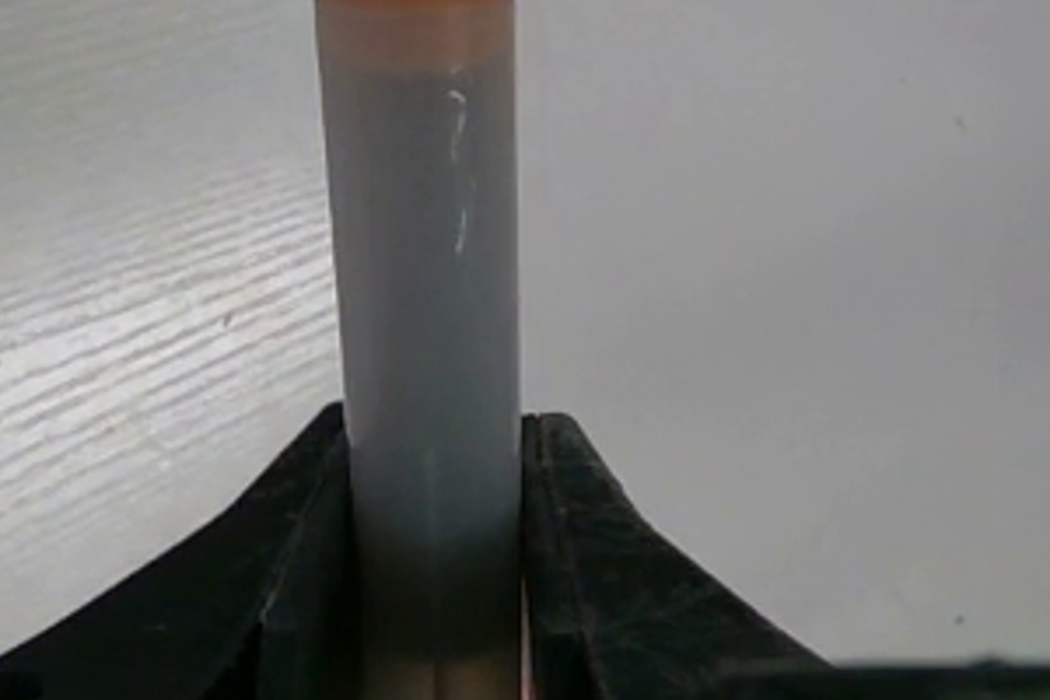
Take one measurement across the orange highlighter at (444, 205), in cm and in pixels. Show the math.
Physical size ≈ 1.3 cm
Edge pixels: (333, 208), (515, 204)
Apparent size = √((515 - 333)² + (208 - 204)²) = 182 px
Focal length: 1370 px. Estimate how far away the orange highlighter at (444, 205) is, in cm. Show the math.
Distance from the camera = focal length · physical size / apparent size = 1370 · 1.3 / 182 = 9.8 cm
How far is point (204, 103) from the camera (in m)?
0.328
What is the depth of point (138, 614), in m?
0.089
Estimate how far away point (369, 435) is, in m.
0.106
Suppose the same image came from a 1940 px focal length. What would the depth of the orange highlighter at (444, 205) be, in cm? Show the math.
Distance from the camera = focal length · physical size / apparent size = 1940 · 1.3 / 182 = 13.9 cm
